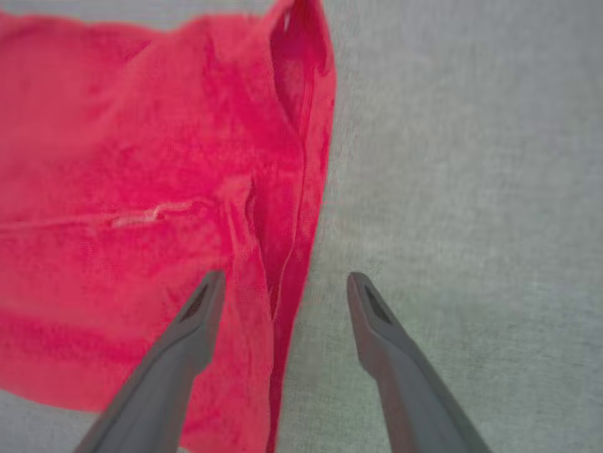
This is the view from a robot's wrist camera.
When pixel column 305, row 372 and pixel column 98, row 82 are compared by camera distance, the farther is pixel column 98, row 82.
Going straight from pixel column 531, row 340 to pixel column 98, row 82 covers 25.2 cm.
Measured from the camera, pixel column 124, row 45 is 16.8 cm away.
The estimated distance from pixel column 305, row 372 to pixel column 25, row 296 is 15.3 cm.
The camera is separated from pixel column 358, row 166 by 15.9 cm.
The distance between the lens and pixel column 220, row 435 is 14.1 cm.
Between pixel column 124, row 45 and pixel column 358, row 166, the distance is 14.9 cm.
